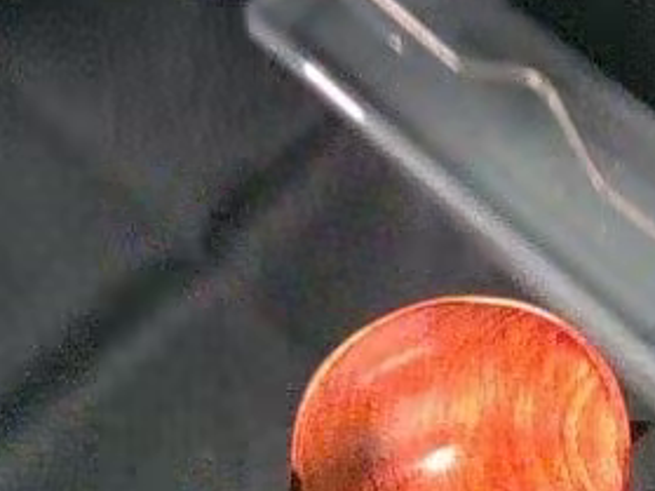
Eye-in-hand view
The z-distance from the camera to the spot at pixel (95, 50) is 32cm.
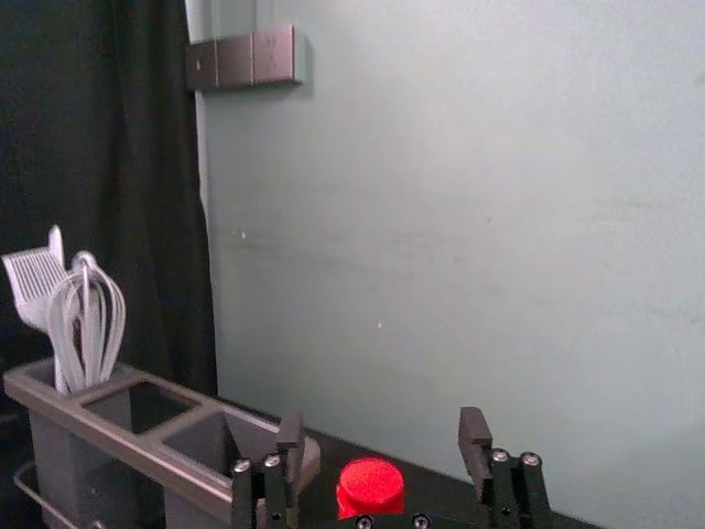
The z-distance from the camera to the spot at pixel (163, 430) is 24cm.
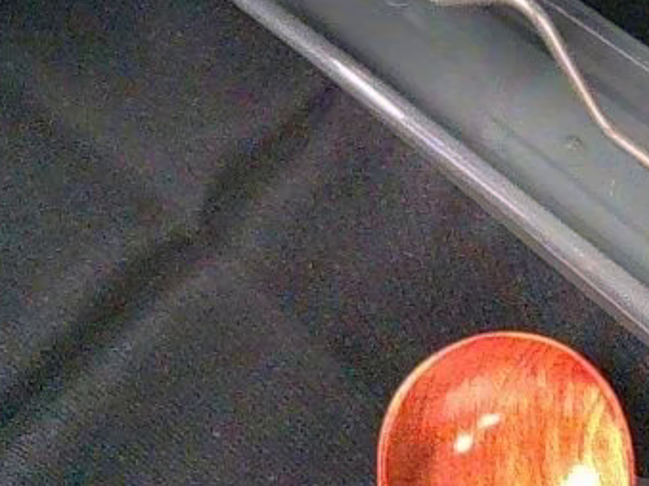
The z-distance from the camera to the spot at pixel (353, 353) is 21cm.
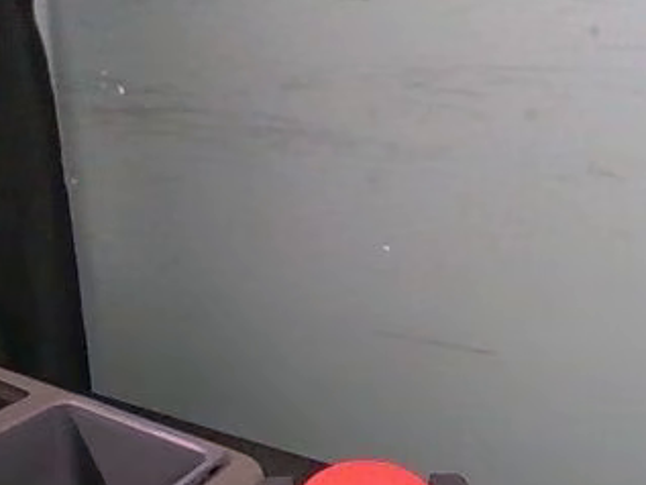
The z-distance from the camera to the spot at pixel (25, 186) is 89cm.
